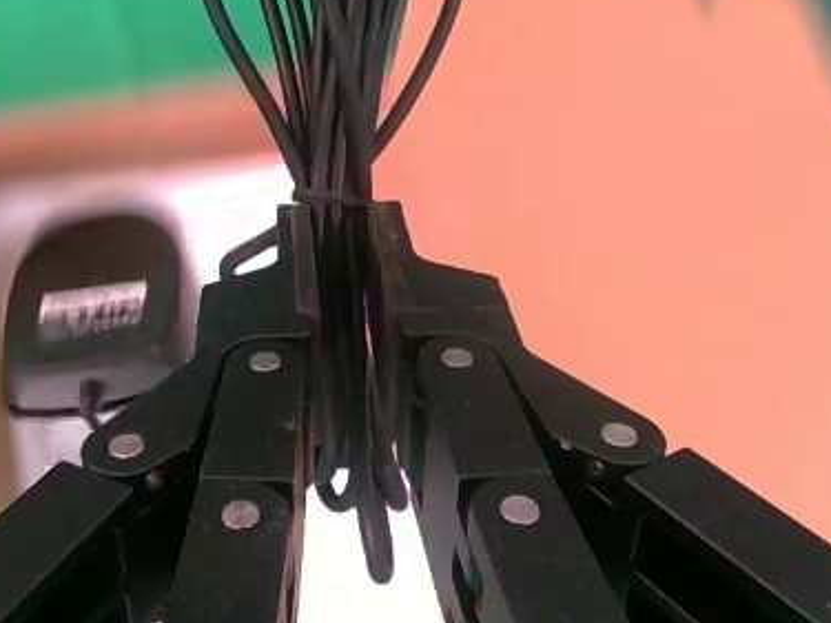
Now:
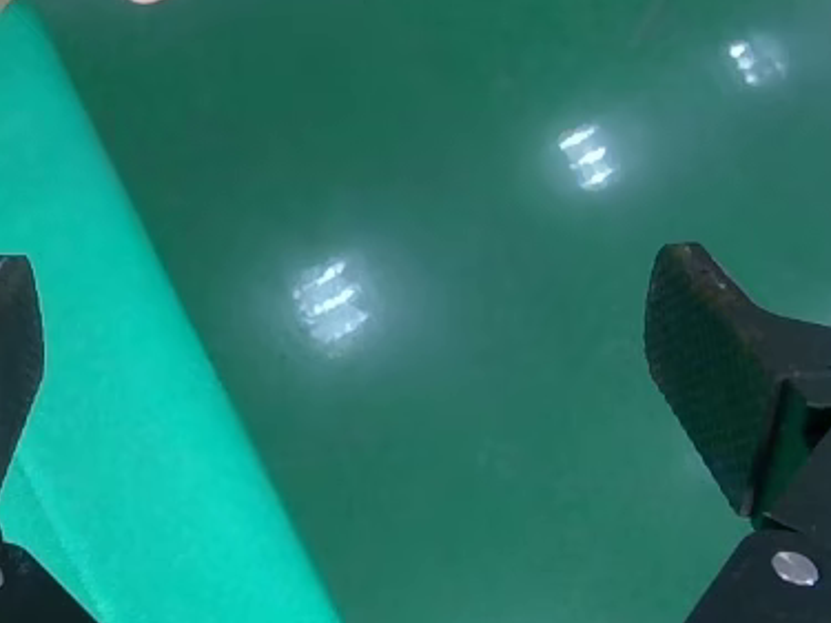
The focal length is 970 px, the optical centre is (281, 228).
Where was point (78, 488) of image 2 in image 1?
out of view
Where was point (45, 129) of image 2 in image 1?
out of view
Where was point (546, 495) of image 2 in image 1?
out of view
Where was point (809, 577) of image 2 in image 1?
on the gripper
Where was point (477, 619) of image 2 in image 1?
out of view
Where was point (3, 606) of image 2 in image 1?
on the gripper
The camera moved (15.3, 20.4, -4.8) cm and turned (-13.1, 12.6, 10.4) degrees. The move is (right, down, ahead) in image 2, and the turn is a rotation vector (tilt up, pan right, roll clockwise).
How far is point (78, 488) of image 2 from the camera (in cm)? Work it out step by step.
Match in image 1: out of view, so can't triangulate
Estimated depth ≈ 43.6 cm
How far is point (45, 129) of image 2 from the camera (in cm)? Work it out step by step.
Match in image 1: out of view, so can't triangulate
Estimated depth ≈ 47.1 cm
